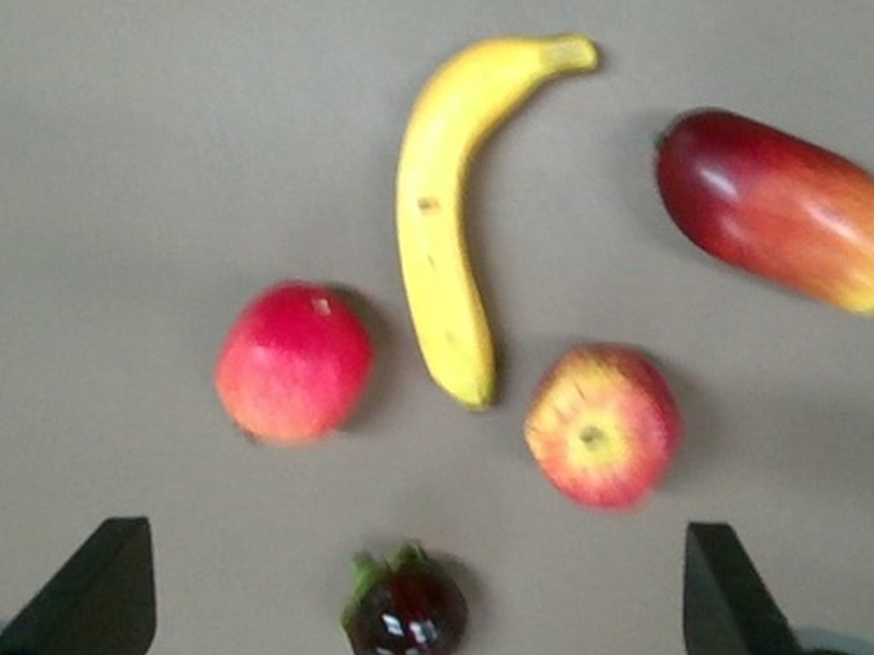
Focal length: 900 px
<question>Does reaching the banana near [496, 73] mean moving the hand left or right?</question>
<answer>right</answer>
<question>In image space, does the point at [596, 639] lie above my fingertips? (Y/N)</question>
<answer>N</answer>
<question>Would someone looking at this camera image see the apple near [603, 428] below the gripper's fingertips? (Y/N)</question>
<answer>N</answer>
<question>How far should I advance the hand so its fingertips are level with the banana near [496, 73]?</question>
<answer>about 27.5 cm</answer>
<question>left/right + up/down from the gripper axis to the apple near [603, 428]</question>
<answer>right by 6.6 cm / down by 4.6 cm</answer>
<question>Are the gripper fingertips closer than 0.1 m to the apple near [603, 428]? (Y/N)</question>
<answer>N</answer>
